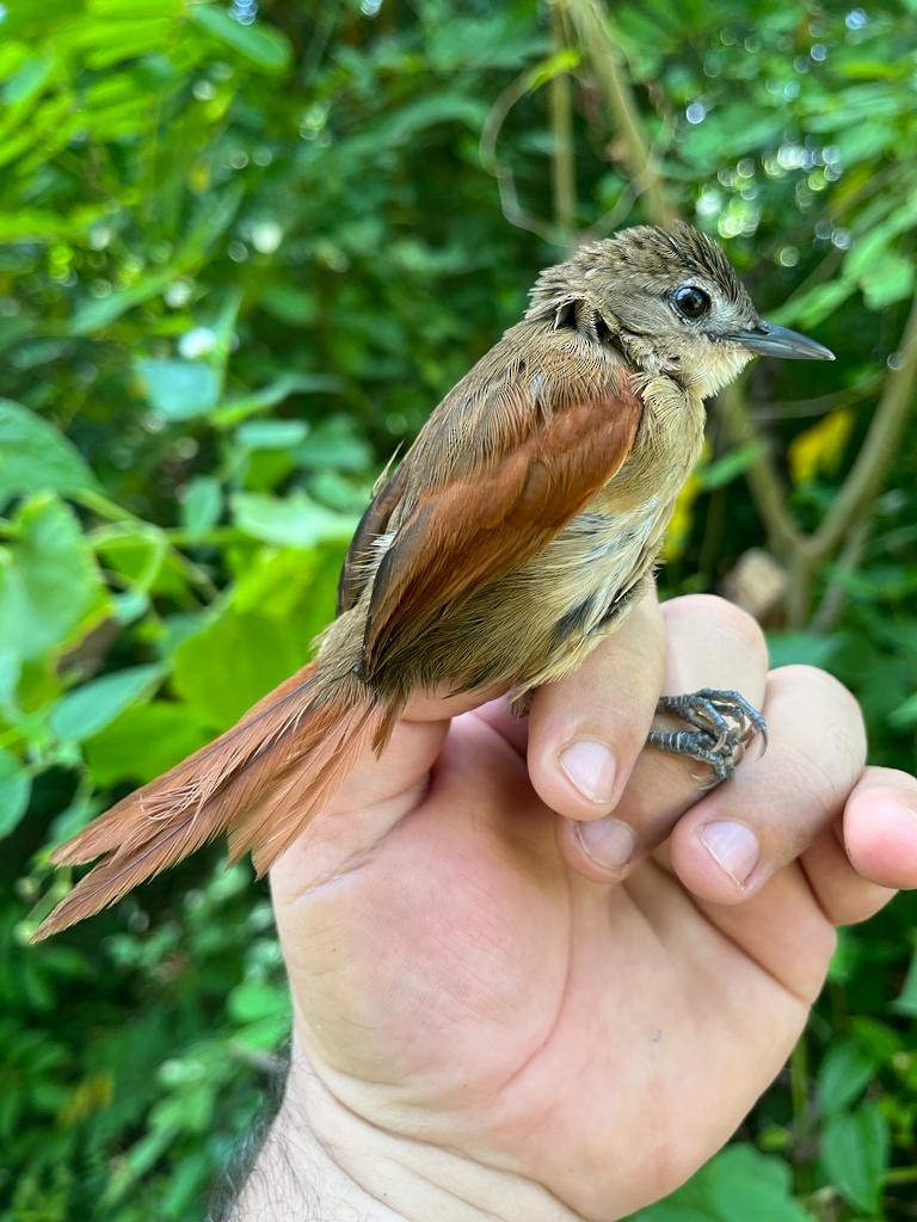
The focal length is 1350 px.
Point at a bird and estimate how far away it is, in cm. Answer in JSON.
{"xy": [487, 553], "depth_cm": 21.2}
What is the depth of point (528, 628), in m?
0.227
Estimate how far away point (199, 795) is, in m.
0.215
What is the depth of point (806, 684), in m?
0.247
